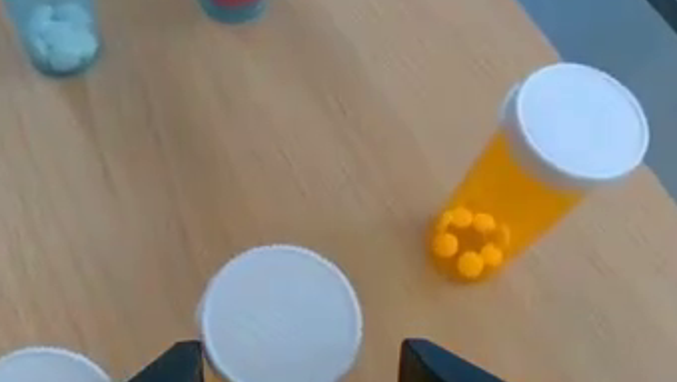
(1) How far off is the spot at [342, 143] from whoever took this picture? A rough figure will do. Answer in a sentence.
Solution: The camera is separated from the spot at [342, 143] by 191 mm.
(2) Tell me if the white-capped orange medicine bottle at [278, 339] is farther away than the spot at [546, 73]. Yes or no?
Solution: No.
(3) depth from camera for the spot at [132, 241]
A rough figure will do. Answer in a sentence.
Solution: The scene depth at the spot at [132, 241] is 165 mm.
